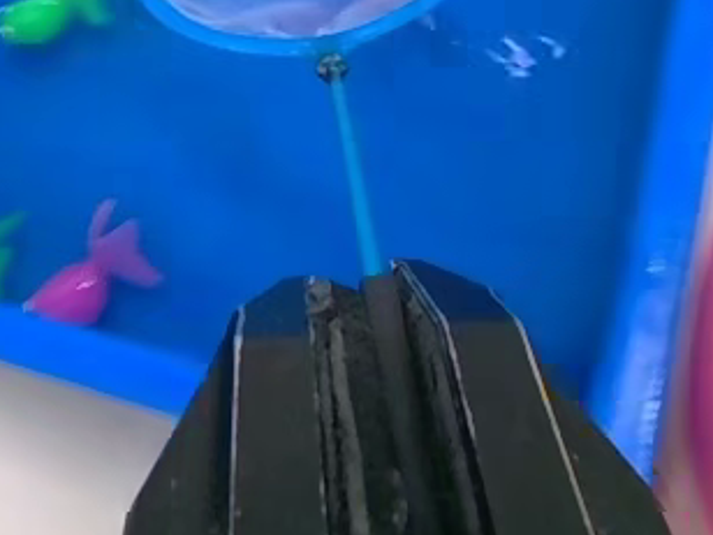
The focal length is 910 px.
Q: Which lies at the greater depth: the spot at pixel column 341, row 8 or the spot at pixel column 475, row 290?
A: spot at pixel column 341, row 8
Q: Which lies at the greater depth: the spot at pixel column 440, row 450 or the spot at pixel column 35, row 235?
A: spot at pixel column 35, row 235
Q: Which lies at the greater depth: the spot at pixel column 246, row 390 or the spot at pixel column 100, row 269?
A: spot at pixel column 100, row 269
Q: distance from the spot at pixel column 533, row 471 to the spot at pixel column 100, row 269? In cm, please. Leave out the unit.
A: 18.5
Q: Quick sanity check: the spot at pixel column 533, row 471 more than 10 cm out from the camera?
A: no
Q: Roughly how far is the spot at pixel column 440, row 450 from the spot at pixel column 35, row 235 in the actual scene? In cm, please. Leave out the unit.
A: 20.2
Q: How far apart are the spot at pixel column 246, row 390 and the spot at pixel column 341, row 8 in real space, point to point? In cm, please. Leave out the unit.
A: 14.1
